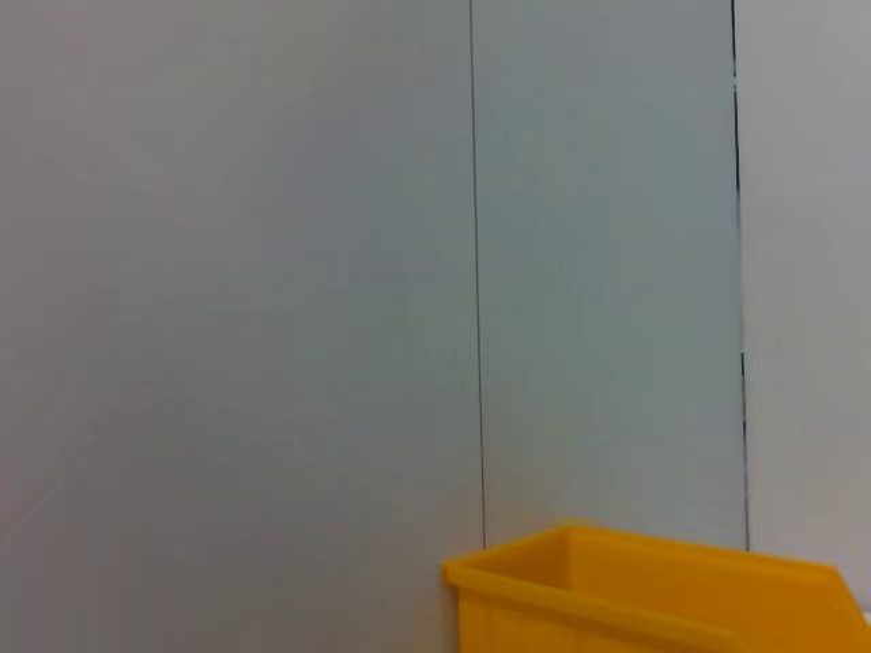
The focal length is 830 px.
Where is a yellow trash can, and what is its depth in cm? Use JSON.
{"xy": [653, 599], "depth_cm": 55.3}
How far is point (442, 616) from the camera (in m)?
0.510
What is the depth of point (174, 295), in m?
0.384
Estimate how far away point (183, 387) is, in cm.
38.6
